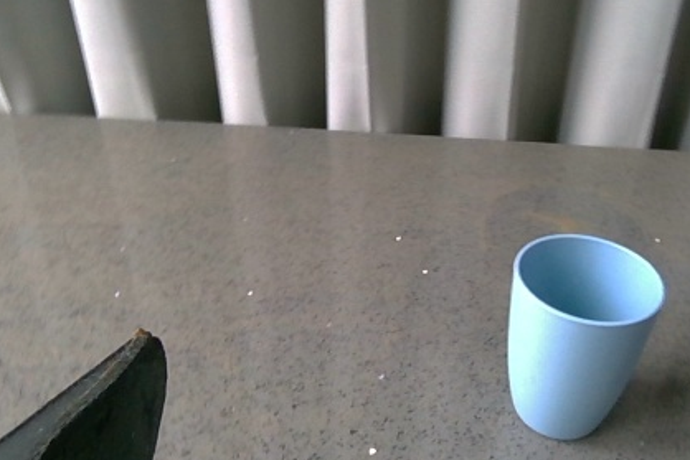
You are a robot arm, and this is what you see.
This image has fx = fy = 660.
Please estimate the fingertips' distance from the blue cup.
The fingertips are 31.6 cm from the blue cup.
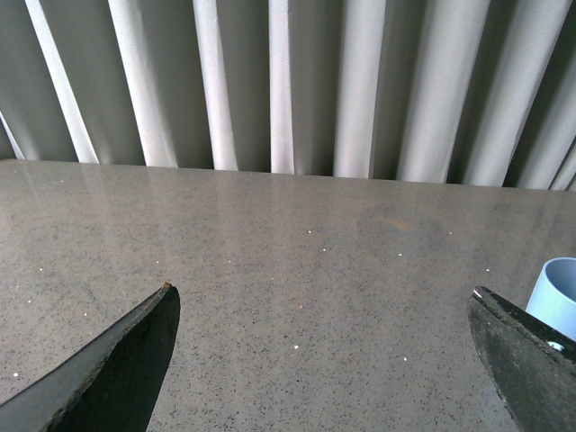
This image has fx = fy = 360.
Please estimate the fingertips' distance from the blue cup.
The fingertips are 30.9 cm from the blue cup.
